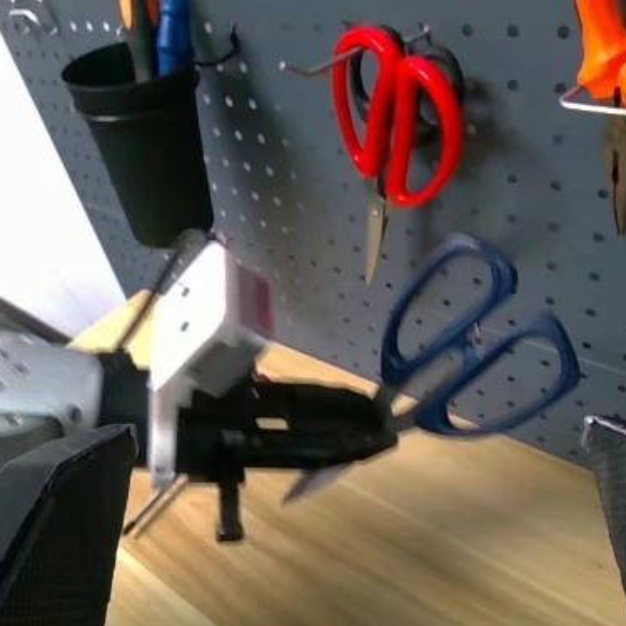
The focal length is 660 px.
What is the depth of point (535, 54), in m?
0.31
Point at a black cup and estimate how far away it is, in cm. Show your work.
Location: (146, 124)
Edge pixels: (114, 44), (200, 227)
Size in the image = √((200 - 114)² + (227 - 44)²) = 202 px
True size ≈ 12.9 cm
Distance from the camera = focal length × true size / size in the image = 660 × 12.9 / 202 = 42.1 cm
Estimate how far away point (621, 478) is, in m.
0.09
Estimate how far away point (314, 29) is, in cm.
38.9
